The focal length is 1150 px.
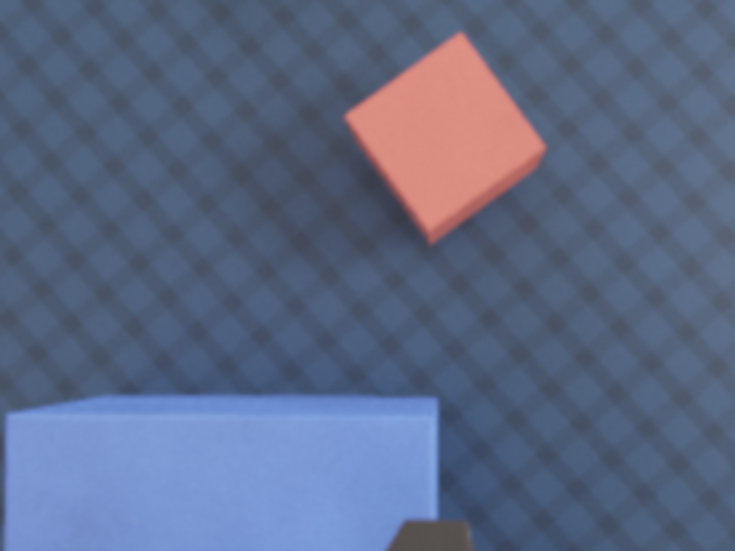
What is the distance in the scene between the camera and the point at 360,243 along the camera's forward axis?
0.29 metres

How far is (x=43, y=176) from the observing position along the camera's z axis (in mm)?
293

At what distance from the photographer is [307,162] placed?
28.9 cm

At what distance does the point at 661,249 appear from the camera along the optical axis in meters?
0.28

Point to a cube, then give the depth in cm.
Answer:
(446, 137), 25.4 cm

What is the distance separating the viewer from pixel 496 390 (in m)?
0.28

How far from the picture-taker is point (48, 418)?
0.725 ft

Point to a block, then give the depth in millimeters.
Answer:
(201, 527), 218 millimeters
